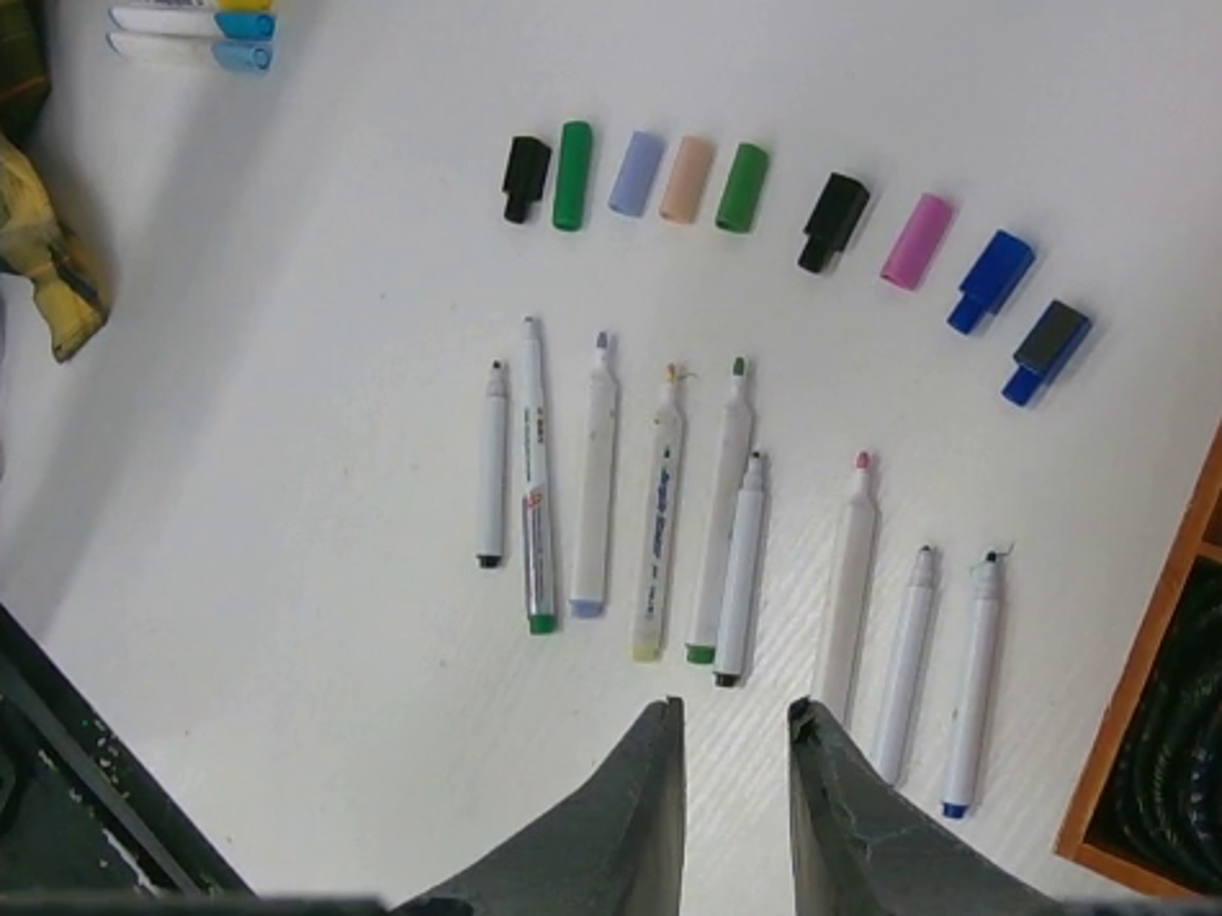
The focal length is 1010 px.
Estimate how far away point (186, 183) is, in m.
0.52
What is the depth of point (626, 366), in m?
0.39
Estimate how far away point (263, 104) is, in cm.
49.3
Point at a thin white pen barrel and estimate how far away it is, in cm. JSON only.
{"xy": [752, 500], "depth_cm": 35.9}
